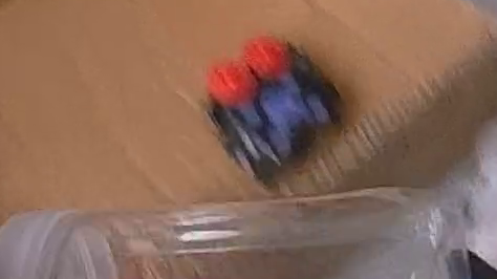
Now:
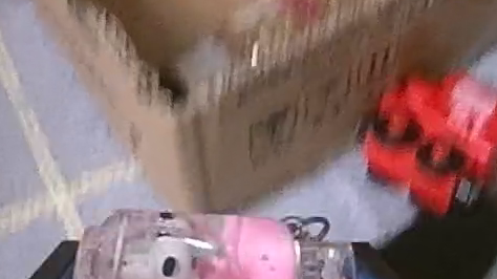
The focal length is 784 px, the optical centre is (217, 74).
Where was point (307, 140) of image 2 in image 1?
out of view
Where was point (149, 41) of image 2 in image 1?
out of view
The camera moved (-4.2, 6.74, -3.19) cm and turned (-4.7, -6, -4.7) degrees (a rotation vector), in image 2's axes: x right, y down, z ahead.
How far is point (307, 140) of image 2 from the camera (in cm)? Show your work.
In image 1: out of view, so can't triangulate
Estimated depth ≈ 29.4 cm
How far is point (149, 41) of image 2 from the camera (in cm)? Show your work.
In image 1: out of view, so can't triangulate
Estimated depth ≈ 34.2 cm
